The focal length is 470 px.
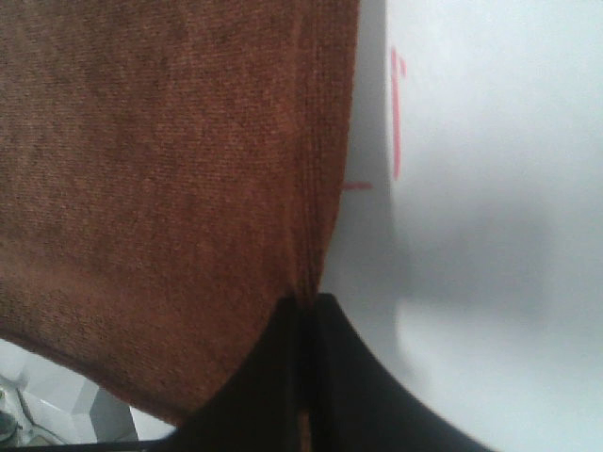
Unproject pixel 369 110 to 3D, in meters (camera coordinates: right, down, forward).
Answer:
(0.018, -0.027, 0.127)

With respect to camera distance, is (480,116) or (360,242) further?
(360,242)

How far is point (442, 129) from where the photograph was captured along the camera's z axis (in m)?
0.119

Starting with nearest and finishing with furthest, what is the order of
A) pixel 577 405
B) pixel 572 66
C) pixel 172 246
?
pixel 572 66 → pixel 577 405 → pixel 172 246

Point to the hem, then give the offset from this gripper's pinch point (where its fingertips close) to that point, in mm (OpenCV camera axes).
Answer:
(325, 180), offset (6, -40, 11)

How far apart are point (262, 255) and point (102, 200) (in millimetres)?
73

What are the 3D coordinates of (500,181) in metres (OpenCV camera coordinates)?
(0.049, -0.007, 0.116)

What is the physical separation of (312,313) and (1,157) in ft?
0.554

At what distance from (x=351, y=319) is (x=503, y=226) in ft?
0.191

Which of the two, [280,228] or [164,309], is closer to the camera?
[280,228]

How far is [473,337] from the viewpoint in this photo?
13.4 cm

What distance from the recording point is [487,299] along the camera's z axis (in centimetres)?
12.8

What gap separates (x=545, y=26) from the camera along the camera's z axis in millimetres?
101

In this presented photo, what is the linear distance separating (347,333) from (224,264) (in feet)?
0.240

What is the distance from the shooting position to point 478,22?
10.7 centimetres

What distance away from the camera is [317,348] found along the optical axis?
9.3cm

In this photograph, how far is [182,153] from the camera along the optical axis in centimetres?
15.6

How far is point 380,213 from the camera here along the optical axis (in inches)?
5.33
